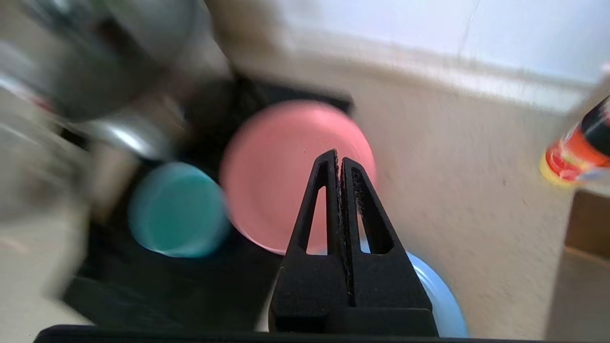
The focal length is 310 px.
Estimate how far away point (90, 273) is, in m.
0.435
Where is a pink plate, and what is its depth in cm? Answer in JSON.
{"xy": [267, 180], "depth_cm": 41.7}
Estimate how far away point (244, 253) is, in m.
0.411
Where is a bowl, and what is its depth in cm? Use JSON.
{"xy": [177, 209], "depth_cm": 42.3}
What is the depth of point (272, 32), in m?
0.503
